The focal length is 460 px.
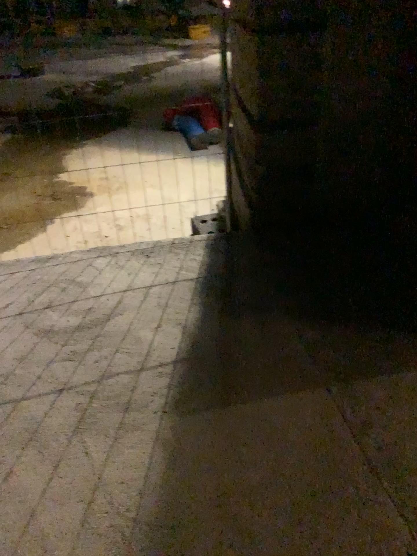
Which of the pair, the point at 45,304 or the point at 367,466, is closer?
the point at 367,466

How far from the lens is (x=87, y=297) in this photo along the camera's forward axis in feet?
7.92

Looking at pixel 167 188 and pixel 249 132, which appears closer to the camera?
pixel 249 132

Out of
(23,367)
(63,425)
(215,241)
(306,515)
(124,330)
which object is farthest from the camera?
(215,241)

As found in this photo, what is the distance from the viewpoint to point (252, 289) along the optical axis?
7.73 ft

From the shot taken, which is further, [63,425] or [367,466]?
[63,425]

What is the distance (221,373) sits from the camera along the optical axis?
6.09ft

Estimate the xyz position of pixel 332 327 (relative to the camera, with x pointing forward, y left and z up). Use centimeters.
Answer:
(204, -55, -25)

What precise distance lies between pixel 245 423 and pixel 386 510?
1.68 feet

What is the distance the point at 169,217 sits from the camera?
388cm

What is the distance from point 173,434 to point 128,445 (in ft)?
0.53

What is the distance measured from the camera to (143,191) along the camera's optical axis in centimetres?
439

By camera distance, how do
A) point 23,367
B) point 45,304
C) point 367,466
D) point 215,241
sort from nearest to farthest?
point 367,466 < point 23,367 < point 45,304 < point 215,241

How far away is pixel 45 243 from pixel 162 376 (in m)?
2.18

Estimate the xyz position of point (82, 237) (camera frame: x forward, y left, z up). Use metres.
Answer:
(3.71, 1.00, 0.28)

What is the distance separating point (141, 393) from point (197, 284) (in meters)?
0.78

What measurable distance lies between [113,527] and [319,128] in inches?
90.8

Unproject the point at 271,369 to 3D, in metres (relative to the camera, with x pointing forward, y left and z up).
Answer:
(1.85, -0.26, -0.39)

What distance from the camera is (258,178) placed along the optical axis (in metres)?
2.96

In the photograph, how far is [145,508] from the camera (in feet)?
4.60

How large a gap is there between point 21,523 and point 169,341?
2.92 feet

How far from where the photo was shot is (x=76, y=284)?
2533mm

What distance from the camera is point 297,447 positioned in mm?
1524
